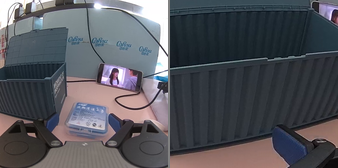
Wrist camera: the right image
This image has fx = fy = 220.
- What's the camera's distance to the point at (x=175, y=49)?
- 0.233 m.
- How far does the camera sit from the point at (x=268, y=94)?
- 0.181 m.
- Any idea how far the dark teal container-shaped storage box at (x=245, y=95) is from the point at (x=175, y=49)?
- 0.113 m.
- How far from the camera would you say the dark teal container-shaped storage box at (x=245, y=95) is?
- 0.170 m.
